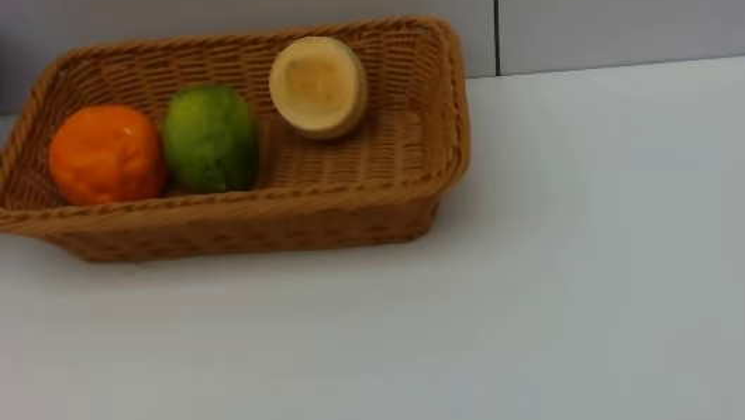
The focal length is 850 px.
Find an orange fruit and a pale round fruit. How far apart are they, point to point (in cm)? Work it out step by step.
Orange fruit: at (106, 155), depth ≈ 51.9 cm
Pale round fruit: at (320, 83), depth ≈ 57.0 cm
Difference in the image plane ≈ 13.4 cm
Depth difference = 57.0 − 51.9 = 5.1 cm
Straight-line distance = √(difference in the image plane² + depth difference²) = √(13.4² + 5.1²) = 14.3 cm
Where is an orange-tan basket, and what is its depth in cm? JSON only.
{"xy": [354, 205], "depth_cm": 48.4}
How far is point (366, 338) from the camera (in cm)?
49.6
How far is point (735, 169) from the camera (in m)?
0.576
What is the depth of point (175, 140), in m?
0.532
